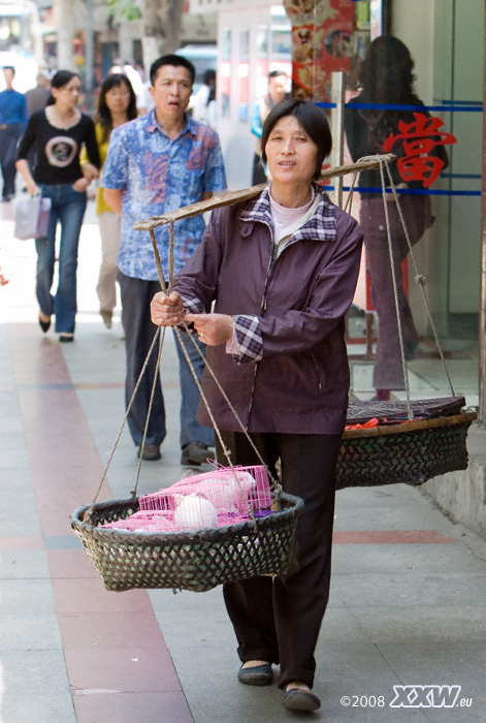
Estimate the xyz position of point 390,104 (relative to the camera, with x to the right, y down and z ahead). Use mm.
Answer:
(776, -1349, 11759)

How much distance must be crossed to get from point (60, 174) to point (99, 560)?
11.0 m

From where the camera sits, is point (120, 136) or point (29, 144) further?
point (29, 144)

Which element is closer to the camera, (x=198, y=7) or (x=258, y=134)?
(x=258, y=134)

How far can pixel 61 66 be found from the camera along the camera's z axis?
69614 millimetres

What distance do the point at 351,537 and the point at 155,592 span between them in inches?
53.7

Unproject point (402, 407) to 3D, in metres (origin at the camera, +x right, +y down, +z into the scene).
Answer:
(0.59, 0.17, 8.25)

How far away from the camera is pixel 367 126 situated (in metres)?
11.7

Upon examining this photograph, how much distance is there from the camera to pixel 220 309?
658 cm

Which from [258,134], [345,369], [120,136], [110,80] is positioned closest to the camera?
[345,369]

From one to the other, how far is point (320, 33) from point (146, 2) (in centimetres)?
2424

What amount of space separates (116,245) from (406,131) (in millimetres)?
5492

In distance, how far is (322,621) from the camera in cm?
720

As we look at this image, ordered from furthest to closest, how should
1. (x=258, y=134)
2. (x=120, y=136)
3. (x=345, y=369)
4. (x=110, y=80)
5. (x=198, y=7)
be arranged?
(x=198, y=7) → (x=258, y=134) → (x=110, y=80) → (x=120, y=136) → (x=345, y=369)

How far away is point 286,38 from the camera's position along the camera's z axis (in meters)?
32.5

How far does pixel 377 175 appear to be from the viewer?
39.1ft

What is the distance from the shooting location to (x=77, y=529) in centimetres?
600

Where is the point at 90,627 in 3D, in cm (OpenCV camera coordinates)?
(-52, 91, 766)

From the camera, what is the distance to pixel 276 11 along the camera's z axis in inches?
1257

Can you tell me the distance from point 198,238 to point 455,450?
3448 mm

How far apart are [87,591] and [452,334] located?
4.95 meters

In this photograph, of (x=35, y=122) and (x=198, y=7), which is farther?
(x=198, y=7)

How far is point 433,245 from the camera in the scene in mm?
12326
